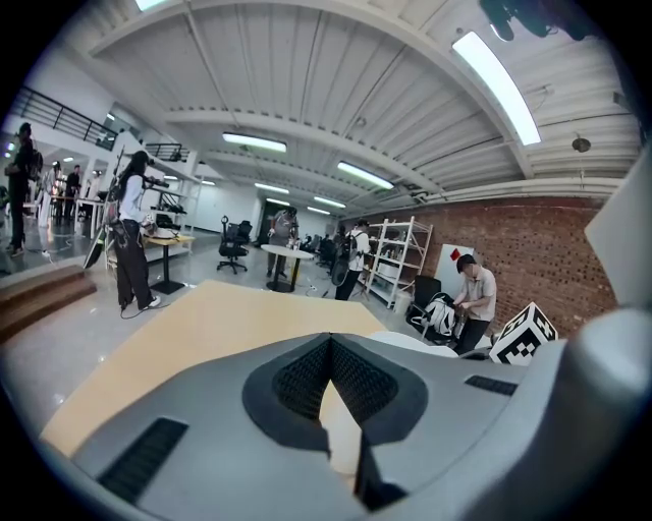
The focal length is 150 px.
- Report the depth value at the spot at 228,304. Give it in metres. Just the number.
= 0.60
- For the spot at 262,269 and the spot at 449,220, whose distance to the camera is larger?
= spot at 262,269
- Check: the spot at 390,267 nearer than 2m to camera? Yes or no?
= No
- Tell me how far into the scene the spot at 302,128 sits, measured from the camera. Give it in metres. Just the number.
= 2.04
